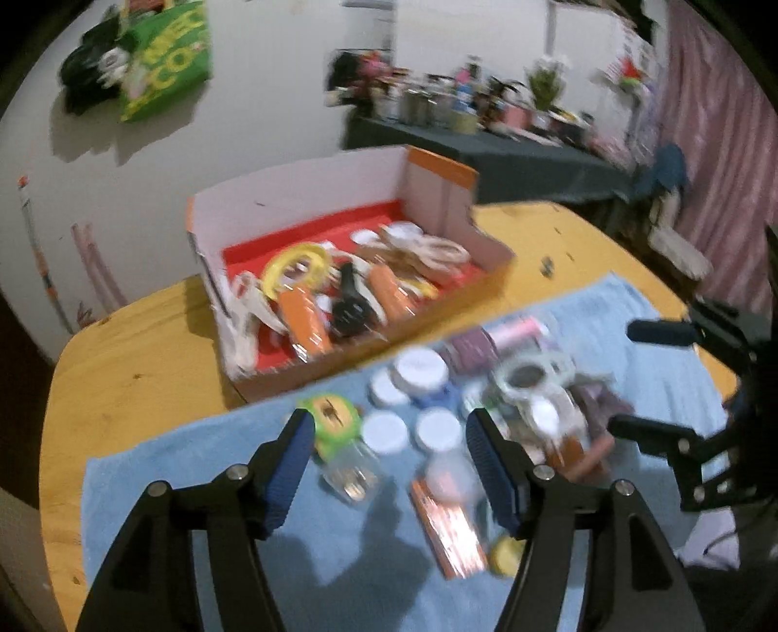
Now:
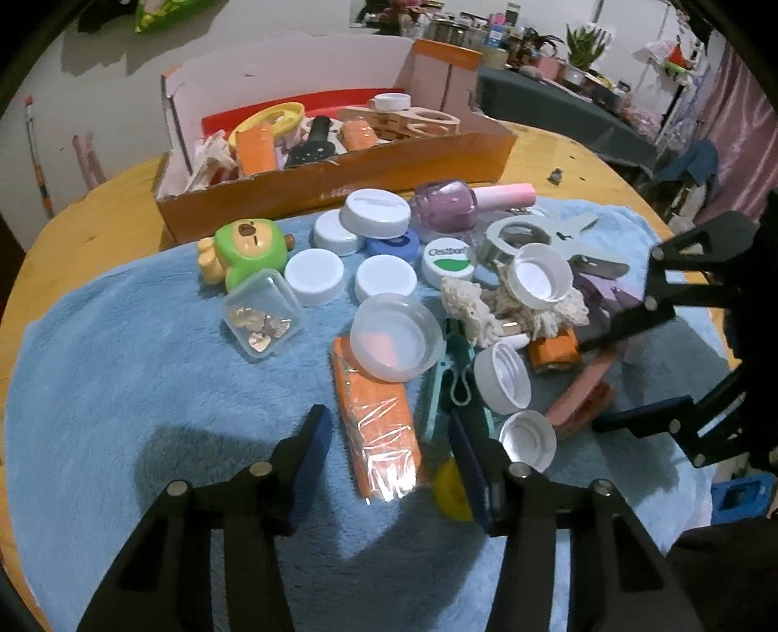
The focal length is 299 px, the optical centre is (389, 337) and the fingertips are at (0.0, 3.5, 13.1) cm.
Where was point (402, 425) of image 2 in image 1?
[468, 531]
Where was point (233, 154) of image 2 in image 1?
[276, 311]
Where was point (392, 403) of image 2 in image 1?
[460, 518]
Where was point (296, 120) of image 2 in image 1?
[324, 269]
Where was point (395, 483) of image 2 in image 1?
[469, 567]
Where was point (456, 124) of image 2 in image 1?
[465, 257]
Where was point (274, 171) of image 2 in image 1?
[332, 350]
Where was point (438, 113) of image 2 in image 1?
[446, 243]
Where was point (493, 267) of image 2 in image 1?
[514, 405]
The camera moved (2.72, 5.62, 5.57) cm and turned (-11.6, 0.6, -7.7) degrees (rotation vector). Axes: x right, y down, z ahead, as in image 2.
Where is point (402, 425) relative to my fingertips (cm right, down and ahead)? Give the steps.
Same point in image 1: (468, 531)
Lens distortion: too large to triangulate
Depth ≈ 11.7 cm
Right of the camera = (x − centre x) × depth / focal length = (402 − 389) × 11.7 / 299 = 0.5 cm
Down from the camera = (y − centre y) × depth / focal length = (425 − 337) × 11.7 / 299 = 3.4 cm
From the fingertips = (right, down, depth) − fingertips = (0.5, 3.4, 11.7) − (0.0, 3.5, 13.1) = (0.5, -0.1, -1.4) cm
Would closing now pinch that exact spot? yes
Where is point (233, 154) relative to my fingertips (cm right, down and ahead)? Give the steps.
Same point in image 1: (276, 311)
Lens distortion: too large to triangulate
Depth ≈ 16.5 cm
Right of the camera ≈ -11.3 cm
Down from the camera ≈ -13.3 cm
From the fingertips = (right, down, depth) − fingertips = (-11.3, -13.3, 16.5) − (0.0, 3.5, 13.1) = (-11.3, -16.8, 3.4) cm
Would closing now pinch that exact spot? no
